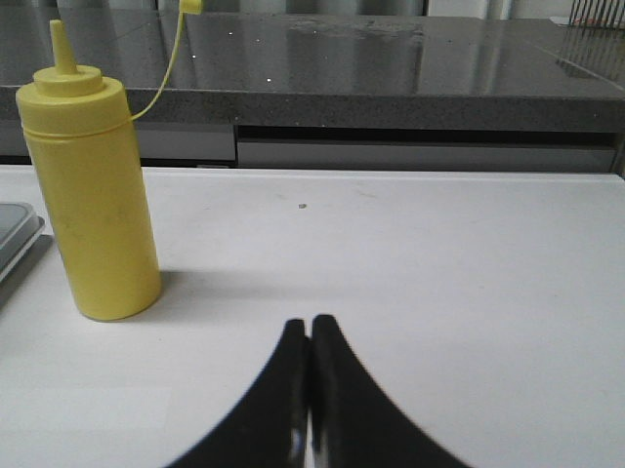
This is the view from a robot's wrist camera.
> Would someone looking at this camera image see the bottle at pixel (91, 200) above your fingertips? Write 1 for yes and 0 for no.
1
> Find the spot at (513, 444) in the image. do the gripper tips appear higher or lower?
higher
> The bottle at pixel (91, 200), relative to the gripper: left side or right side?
left
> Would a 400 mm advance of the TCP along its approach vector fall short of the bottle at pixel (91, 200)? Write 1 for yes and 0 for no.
0
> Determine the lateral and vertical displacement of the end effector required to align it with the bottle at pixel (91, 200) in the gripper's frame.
left 138 mm, then down 20 mm
